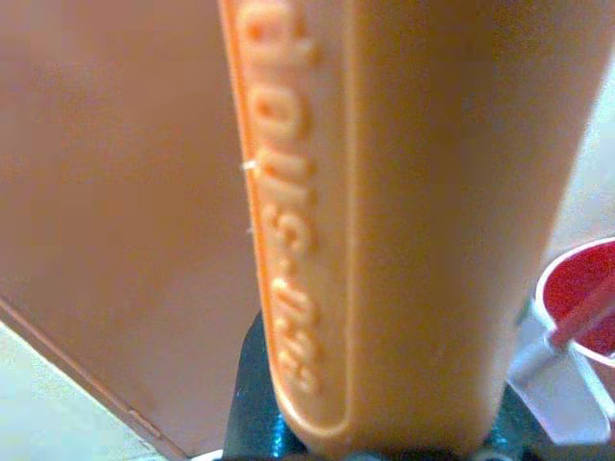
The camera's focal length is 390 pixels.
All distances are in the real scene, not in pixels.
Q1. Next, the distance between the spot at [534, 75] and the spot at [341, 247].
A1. approx 0.031 m

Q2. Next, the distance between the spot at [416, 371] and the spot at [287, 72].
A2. approx 0.046 m

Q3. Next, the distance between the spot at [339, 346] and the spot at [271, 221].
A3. approx 0.022 m

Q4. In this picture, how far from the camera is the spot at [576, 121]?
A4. 0.050 m from the camera.

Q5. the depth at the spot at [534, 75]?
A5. That's 0.044 m.

